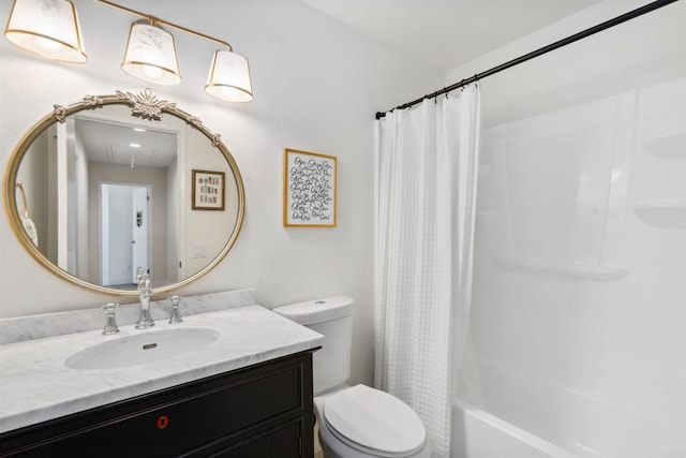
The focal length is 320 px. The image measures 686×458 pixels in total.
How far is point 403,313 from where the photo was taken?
1858 mm

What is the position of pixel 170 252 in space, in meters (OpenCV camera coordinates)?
(-0.74, 0.10, 1.40)

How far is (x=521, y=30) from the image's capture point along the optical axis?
1.99m

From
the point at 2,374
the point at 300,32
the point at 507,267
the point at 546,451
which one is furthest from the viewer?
the point at 507,267

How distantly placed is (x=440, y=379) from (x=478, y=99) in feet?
4.47

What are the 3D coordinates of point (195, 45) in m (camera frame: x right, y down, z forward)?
(-0.65, -0.81, 1.42)

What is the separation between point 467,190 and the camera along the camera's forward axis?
1541 millimetres

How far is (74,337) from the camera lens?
3.67 ft

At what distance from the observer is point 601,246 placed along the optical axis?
5.62 feet

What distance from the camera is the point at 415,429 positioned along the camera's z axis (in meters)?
1.30

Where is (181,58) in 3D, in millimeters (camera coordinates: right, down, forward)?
(-696, -735, 1396)

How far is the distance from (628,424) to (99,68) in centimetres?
284

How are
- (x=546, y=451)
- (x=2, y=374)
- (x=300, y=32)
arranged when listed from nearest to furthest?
1. (x=2, y=374)
2. (x=546, y=451)
3. (x=300, y=32)

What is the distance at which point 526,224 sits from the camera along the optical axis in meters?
2.00

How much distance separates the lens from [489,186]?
6.98 ft

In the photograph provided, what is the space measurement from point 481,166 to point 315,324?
4.87 feet

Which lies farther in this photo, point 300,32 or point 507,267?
point 507,267

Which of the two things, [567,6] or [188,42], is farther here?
[567,6]

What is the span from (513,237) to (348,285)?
1.09 meters

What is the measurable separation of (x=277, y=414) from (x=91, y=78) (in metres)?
1.38

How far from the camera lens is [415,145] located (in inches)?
72.6

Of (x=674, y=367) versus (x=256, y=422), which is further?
(x=674, y=367)

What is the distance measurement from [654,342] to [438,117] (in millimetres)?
1503
